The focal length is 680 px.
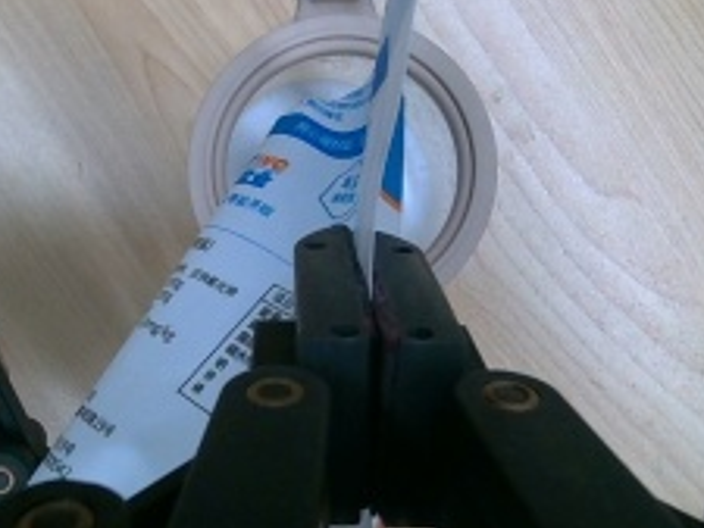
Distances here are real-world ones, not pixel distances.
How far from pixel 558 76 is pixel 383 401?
0.730 ft

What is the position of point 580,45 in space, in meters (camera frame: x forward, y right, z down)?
(0.273, 0.089, -0.086)

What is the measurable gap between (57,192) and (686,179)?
0.808ft

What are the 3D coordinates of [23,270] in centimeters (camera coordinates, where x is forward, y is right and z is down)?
(25.4, -12.8, 0.2)

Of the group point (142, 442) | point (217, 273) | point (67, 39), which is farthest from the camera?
point (67, 39)

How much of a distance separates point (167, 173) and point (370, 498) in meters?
0.197

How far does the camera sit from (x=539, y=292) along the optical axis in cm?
27.4

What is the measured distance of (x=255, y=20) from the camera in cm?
26.0

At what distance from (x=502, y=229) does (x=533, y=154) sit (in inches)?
1.25

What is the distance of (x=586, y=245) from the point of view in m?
0.275

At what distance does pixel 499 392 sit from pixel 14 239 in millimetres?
231

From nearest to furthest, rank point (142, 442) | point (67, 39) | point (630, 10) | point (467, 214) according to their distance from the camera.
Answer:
point (142, 442) < point (467, 214) < point (67, 39) < point (630, 10)

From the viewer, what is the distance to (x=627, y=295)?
0.278 m

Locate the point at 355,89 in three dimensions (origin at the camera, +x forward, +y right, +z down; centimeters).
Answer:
(17.8, 0.0, -4.6)

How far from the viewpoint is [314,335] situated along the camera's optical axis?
8.2cm

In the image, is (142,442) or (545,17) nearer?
(142,442)

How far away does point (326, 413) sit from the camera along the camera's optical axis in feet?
0.232

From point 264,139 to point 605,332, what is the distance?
0.563 ft

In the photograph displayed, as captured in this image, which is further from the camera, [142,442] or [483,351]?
[483,351]

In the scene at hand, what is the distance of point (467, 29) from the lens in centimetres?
26.8

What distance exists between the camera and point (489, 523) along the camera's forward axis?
6.8cm

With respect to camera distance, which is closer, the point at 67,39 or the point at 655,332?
the point at 67,39

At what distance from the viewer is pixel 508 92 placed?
27.1cm
